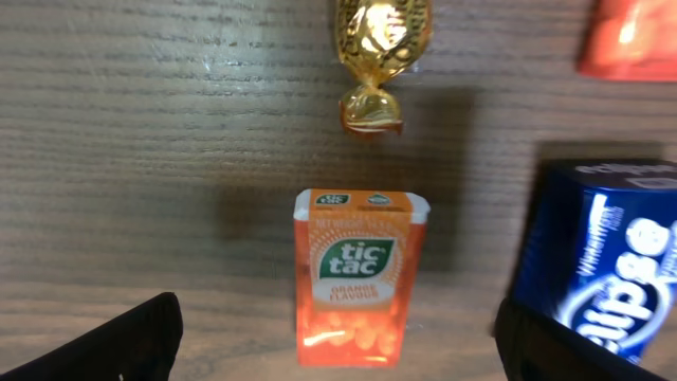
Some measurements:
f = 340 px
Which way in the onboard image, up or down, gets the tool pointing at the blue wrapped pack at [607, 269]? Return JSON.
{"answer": "up"}

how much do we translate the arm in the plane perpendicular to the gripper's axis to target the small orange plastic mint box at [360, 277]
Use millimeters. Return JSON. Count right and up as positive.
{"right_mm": 8, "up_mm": 6}

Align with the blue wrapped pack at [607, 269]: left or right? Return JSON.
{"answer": "right"}

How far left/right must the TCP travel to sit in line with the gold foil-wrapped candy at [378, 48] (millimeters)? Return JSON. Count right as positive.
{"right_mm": 10}

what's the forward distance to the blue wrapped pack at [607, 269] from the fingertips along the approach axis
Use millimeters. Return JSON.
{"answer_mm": 9}

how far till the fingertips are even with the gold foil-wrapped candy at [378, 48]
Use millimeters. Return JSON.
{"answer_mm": 19}

